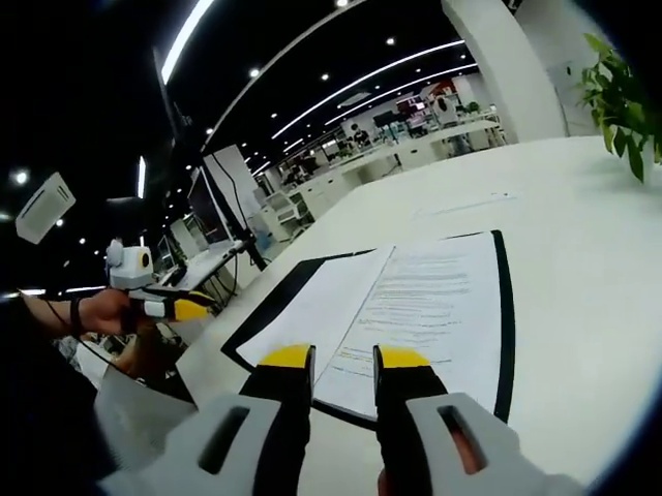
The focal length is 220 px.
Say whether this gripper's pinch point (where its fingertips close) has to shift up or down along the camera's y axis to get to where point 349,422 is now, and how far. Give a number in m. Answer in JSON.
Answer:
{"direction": "down", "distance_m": 0.104}

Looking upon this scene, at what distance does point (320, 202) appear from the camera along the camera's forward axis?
2.92m

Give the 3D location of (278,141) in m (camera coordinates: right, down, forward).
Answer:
(-1.612, -3.009, 5.163)

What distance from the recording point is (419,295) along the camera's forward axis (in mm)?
269

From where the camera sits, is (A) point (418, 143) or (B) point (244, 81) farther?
(B) point (244, 81)

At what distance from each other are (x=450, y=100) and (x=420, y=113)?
989 millimetres

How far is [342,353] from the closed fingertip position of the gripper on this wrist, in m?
0.13

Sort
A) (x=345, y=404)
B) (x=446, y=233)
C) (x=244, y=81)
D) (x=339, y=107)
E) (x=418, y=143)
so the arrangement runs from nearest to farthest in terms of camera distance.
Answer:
(x=345, y=404) < (x=446, y=233) < (x=418, y=143) < (x=244, y=81) < (x=339, y=107)

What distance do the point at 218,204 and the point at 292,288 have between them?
0.33 metres

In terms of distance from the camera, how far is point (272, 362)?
0.267 ft

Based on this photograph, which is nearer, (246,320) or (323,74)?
(246,320)

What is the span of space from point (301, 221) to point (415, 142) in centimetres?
214.0

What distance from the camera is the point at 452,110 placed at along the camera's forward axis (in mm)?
3158

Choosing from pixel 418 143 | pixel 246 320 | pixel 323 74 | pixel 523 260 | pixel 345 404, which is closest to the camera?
pixel 345 404

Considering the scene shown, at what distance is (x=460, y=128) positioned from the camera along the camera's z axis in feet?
6.80

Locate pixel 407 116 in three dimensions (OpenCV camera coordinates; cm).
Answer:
(155.7, -314.4, 413.7)

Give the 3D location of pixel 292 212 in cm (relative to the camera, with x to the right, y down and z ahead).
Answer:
(-73.0, -64.0, 332.6)

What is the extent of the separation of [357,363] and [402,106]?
5369 millimetres

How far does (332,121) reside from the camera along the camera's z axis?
5363mm

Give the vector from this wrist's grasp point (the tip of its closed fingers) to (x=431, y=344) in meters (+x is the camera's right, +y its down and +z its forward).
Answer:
(0.090, 0.031, 0.070)

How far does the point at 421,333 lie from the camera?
0.22 meters

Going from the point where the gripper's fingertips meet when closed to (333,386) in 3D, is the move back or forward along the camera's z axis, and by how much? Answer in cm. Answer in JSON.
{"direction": "forward", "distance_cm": 7.9}

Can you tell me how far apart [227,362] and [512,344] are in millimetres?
441

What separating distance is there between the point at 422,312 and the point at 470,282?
0.239 ft

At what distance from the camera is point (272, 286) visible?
54.6 cm

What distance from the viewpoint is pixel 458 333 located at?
0.19 m

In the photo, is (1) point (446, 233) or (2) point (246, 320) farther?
(2) point (246, 320)
